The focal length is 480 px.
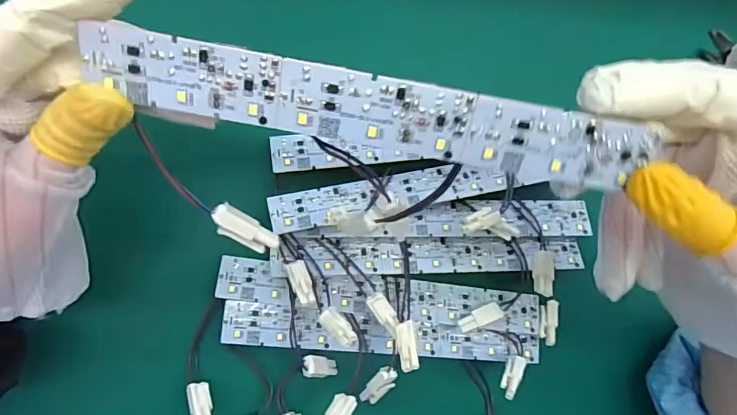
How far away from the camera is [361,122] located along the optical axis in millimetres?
162

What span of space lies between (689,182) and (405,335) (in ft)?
0.469

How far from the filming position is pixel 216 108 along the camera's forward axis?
0.529 feet

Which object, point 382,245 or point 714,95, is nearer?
point 714,95

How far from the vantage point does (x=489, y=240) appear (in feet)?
0.989

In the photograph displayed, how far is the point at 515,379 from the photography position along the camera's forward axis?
0.273m

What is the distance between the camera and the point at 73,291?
0.209 meters

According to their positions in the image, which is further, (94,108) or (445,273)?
(445,273)

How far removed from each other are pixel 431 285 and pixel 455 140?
147 mm

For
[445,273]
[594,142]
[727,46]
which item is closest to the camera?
[594,142]

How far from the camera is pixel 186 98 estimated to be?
16.0 cm

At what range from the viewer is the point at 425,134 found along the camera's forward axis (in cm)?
16.3

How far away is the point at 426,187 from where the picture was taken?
0.286 meters

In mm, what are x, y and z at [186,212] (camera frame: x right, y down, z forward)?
(-119, 3, 316)

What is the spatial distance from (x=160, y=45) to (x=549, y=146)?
0.429ft

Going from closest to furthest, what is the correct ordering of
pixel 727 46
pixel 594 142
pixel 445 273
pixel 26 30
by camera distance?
1. pixel 26 30
2. pixel 594 142
3. pixel 445 273
4. pixel 727 46

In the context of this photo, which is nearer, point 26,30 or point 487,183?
point 26,30

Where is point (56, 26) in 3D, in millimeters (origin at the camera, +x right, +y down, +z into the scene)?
(-95, -55, 146)

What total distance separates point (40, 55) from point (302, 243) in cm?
16.0

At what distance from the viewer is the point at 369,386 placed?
277 mm

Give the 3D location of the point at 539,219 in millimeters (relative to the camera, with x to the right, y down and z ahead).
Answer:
(108, 7, 306)

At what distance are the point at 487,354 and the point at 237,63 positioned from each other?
22.9 centimetres

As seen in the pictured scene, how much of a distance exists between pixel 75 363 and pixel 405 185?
0.742 feet
